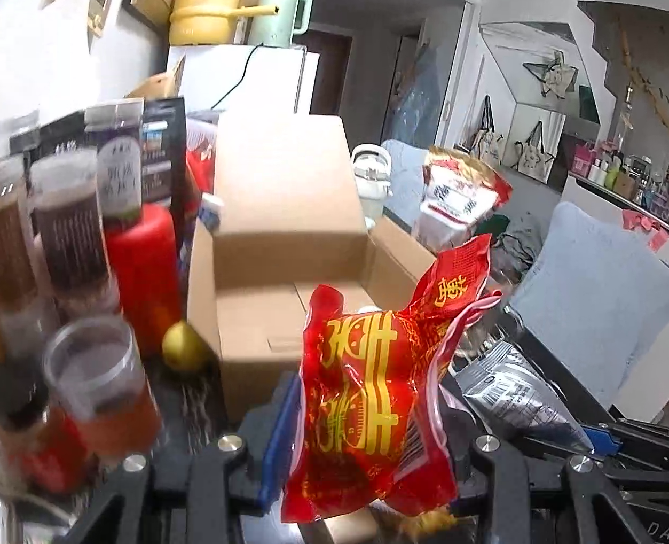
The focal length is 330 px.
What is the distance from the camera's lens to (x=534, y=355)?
429 millimetres

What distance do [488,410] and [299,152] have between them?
0.49 metres

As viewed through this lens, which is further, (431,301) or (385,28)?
(385,28)

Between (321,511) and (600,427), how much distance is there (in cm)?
16.6

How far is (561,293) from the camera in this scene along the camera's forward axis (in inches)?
27.11

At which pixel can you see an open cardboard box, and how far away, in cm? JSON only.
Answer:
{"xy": [282, 265], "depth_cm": 48.1}

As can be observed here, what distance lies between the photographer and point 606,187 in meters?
1.27

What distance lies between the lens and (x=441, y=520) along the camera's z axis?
0.626 feet

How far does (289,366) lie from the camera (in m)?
0.25

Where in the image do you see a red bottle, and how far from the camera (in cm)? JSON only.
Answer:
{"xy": [143, 271], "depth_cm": 27.9}

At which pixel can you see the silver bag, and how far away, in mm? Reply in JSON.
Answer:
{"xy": [511, 394], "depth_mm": 129}

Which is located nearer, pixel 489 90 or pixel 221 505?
pixel 221 505

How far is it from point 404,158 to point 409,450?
3.344 ft

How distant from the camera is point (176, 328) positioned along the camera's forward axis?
1.014 ft

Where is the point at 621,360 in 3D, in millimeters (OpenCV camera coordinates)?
(661, 193, 519)

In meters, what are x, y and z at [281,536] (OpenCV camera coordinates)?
(-0.045, 0.201, 0.189)

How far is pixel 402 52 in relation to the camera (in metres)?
2.70

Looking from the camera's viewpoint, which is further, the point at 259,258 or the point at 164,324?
the point at 259,258

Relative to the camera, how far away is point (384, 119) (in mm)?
3095

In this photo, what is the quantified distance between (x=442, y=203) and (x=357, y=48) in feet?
12.48
